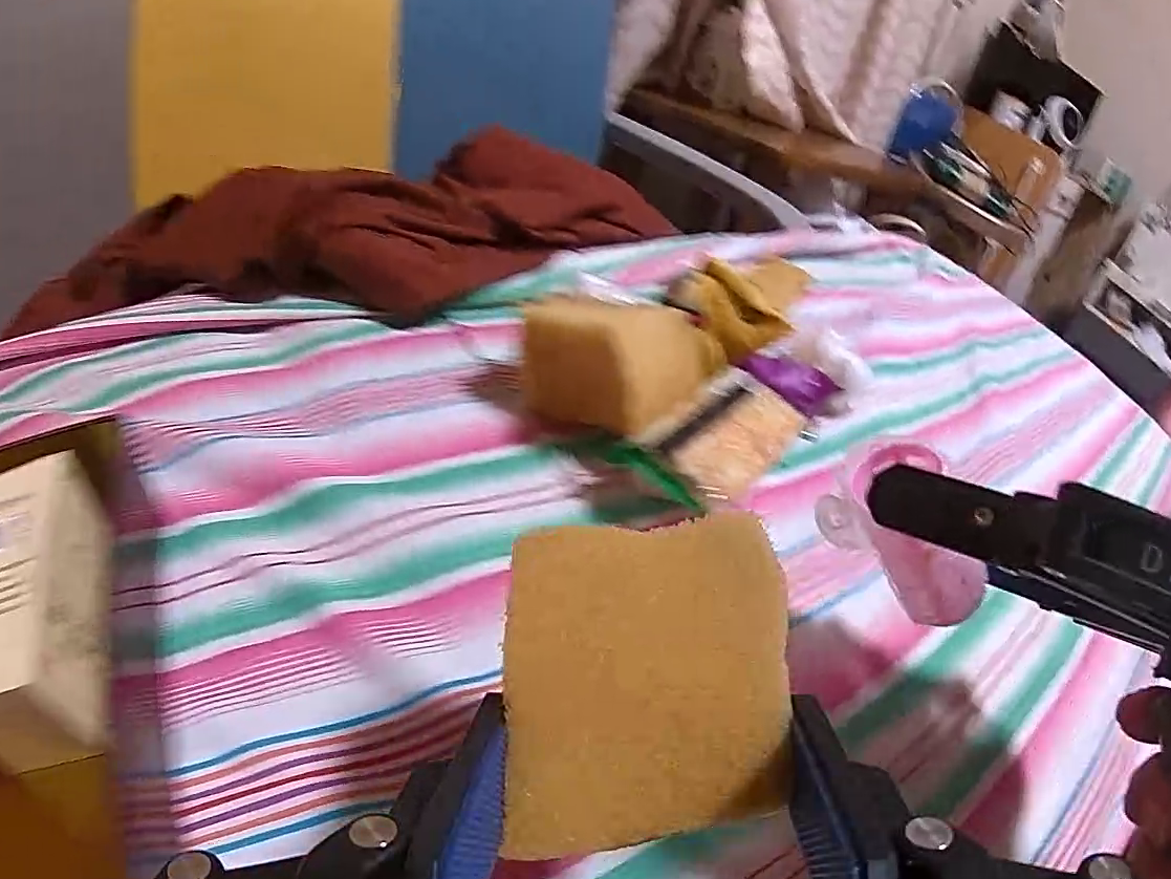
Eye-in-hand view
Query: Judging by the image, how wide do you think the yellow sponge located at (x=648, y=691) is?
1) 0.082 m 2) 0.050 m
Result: 2) 0.050 m
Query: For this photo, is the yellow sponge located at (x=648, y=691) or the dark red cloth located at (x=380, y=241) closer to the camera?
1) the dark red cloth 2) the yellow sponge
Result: 2) the yellow sponge
